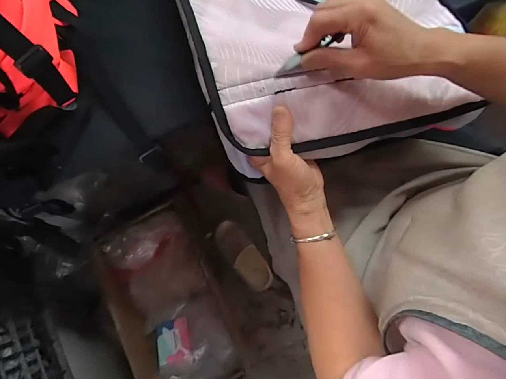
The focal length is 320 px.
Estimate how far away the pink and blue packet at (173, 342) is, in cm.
87.5
